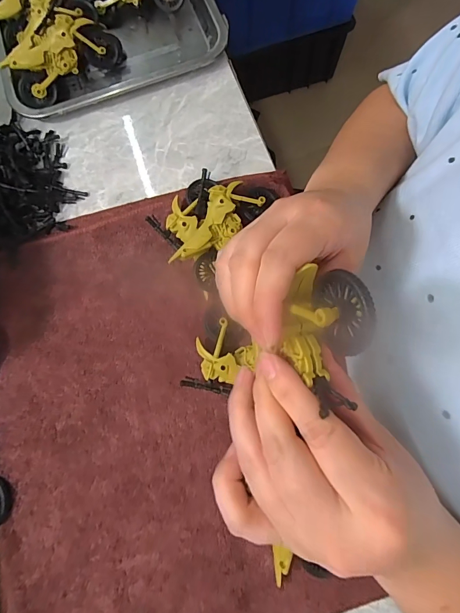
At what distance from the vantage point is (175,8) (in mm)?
392

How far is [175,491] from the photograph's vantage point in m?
0.353

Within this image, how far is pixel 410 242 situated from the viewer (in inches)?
9.54

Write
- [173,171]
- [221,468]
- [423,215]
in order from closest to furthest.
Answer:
[221,468]
[423,215]
[173,171]

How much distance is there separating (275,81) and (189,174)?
102.4cm

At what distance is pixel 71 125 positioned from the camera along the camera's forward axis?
1.323 feet

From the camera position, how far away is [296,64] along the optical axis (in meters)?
1.112

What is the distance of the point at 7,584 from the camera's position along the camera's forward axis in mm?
361

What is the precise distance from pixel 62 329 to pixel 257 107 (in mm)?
1149

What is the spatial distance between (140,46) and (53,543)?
520 mm

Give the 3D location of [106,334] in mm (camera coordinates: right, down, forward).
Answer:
(-120, 22, 373)

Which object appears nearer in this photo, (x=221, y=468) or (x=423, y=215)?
(x=221, y=468)

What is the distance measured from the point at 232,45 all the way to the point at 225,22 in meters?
0.725

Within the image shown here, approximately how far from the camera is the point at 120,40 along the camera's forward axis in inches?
15.87

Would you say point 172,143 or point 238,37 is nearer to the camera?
point 172,143

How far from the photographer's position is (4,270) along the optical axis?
38.3 centimetres

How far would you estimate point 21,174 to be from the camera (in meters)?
0.370

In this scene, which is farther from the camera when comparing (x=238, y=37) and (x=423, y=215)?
(x=238, y=37)

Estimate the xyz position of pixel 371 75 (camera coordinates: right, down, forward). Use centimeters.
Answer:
(54.7, -89.6, 127.4)

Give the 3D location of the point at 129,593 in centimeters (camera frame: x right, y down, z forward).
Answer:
(-8.1, 22.9, 35.2)

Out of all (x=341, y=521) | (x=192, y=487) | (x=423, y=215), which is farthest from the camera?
(x=192, y=487)

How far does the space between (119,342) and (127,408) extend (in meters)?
0.061

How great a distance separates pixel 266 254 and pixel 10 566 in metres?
0.363
